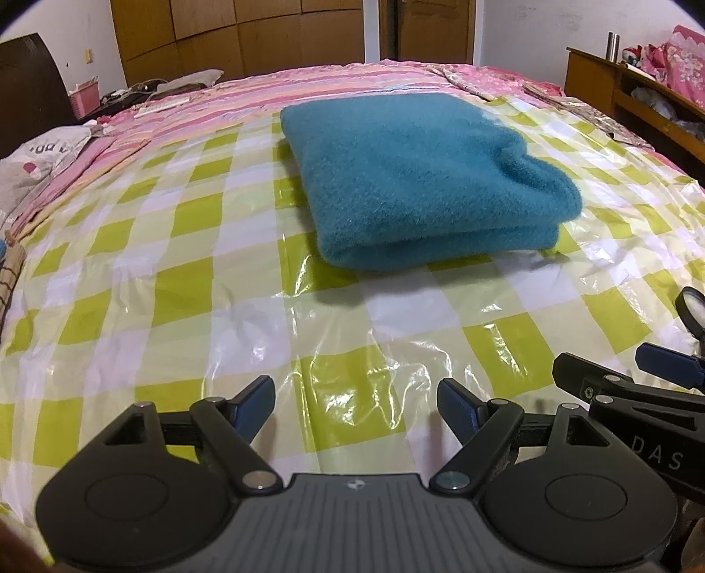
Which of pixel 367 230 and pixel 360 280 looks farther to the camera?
pixel 360 280

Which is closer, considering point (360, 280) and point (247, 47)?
point (360, 280)

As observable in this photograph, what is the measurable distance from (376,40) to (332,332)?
281.8cm

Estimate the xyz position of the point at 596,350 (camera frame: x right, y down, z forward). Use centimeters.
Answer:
(16.9, 3.1, 18.2)

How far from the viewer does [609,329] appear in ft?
0.629

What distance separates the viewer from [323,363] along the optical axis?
18.9 centimetres

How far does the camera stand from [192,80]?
103.9cm

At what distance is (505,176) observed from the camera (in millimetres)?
227

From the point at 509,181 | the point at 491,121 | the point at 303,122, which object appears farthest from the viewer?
the point at 303,122

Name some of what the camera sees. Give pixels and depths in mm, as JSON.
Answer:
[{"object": "bed", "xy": [308, 83], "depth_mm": 732}, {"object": "checked plastic sheet", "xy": [176, 282], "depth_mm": 239}, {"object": "folded teal garment", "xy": [419, 176], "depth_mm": 212}]

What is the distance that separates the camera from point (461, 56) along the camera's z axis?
2.233 m

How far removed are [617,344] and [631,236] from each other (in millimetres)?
174

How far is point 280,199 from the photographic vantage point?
0.993 feet

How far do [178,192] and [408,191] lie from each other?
0.283 m

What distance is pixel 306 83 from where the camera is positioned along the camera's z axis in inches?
28.87

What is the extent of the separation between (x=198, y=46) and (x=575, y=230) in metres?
2.334

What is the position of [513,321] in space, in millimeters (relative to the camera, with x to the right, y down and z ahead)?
(107, 11, 204)

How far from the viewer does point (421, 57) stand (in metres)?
2.166
